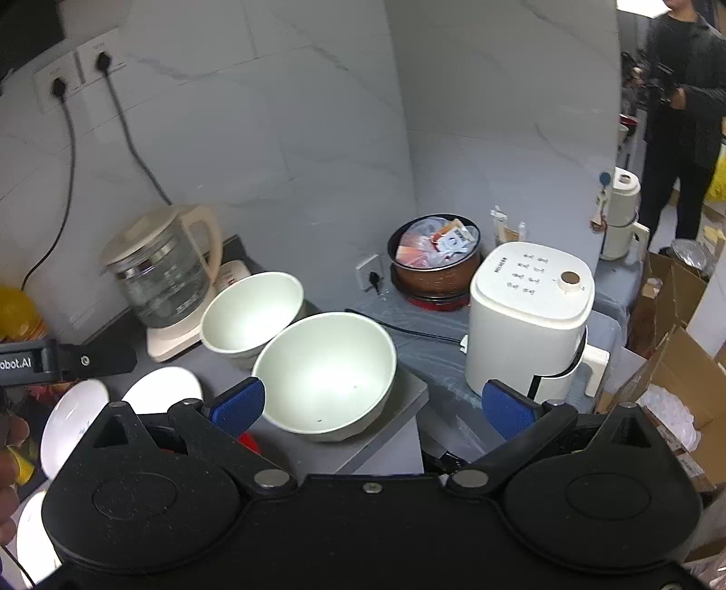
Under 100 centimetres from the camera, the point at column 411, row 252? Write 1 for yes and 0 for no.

1

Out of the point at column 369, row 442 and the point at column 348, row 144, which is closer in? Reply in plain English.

The point at column 369, row 442, I think.

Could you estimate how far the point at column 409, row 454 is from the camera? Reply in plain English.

Depth: 45.9 centimetres.

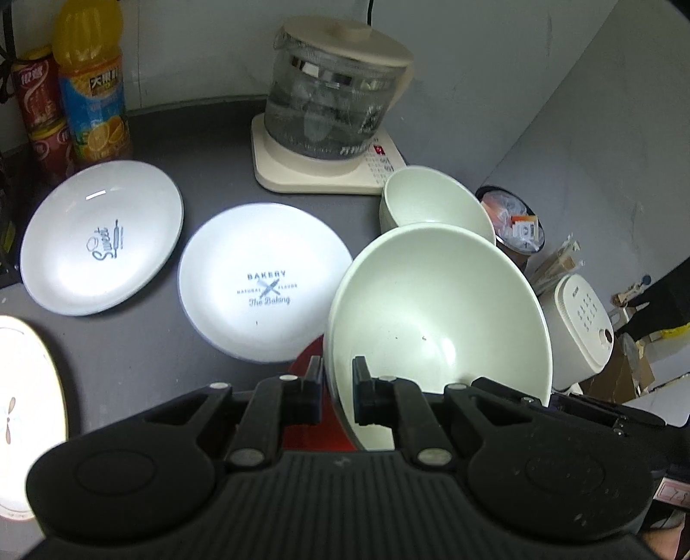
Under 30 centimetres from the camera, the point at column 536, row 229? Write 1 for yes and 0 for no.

0

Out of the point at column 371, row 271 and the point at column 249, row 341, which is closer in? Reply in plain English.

The point at column 371, row 271, I think.

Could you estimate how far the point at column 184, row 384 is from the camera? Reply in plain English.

Depth: 25.5 centimetres.

